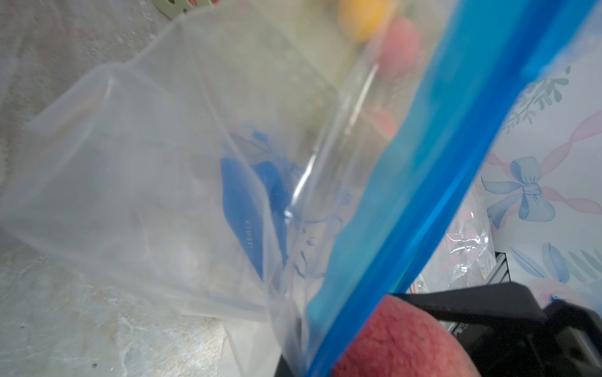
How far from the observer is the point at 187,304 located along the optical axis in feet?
0.605

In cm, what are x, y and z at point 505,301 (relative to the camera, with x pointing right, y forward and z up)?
(9.6, 10.6, -5.0)

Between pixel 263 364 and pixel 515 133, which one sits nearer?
pixel 263 364

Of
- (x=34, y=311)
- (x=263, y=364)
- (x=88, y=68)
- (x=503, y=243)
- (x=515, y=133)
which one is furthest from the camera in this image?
(x=503, y=243)

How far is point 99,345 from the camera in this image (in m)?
0.154

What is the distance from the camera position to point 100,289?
157 millimetres

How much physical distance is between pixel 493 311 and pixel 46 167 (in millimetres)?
261

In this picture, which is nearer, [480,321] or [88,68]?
[480,321]

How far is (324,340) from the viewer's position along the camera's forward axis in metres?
0.077

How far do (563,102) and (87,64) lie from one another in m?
0.747

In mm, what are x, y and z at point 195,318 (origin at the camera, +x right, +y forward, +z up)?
(-85, 187, -98)

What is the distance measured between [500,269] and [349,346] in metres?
0.690

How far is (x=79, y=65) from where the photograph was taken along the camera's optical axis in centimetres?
16.4

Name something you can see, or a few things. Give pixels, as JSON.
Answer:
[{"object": "bag", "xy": [138, 163]}]

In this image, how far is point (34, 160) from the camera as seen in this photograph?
0.147 metres

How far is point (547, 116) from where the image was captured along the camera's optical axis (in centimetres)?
48.8

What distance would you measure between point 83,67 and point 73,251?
0.117 metres

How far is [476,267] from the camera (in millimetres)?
488
